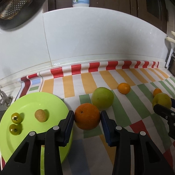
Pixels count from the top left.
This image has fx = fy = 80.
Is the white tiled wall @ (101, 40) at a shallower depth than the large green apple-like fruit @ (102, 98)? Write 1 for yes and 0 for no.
0
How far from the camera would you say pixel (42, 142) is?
Roughly 5.8cm.
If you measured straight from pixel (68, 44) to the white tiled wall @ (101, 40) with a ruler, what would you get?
Roughly 11.8cm.
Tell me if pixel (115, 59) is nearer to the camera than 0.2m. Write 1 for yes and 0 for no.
0
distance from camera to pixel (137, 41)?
Roughly 27.9cm.
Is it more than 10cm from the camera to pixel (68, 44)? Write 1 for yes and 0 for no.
1
